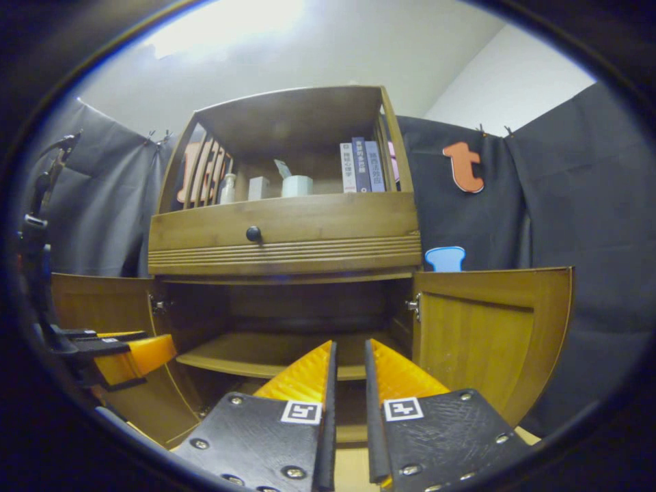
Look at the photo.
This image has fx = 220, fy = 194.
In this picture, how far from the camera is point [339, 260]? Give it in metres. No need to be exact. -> 0.10 m
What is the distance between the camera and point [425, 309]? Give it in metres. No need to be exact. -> 0.10 m
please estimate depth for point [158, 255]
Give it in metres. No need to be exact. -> 0.11 m
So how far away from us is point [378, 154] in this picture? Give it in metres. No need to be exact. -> 0.19 m
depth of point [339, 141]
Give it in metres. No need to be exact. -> 0.22 m
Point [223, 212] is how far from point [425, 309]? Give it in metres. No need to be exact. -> 0.12 m
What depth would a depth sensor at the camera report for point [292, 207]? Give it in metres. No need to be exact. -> 0.11 m
